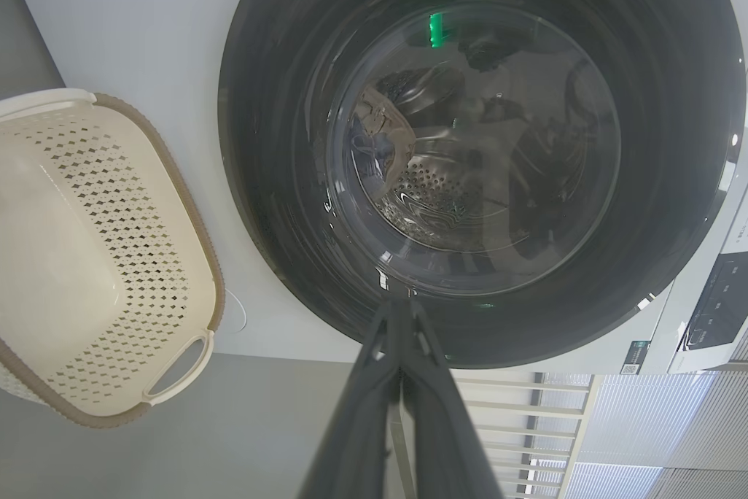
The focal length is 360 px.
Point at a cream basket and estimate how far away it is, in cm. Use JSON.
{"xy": [84, 281], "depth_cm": 41.8}
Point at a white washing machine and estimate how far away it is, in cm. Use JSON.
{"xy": [136, 45], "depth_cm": 34.7}
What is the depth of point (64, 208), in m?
0.395
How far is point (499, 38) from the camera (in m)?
0.315
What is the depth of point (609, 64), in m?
0.295
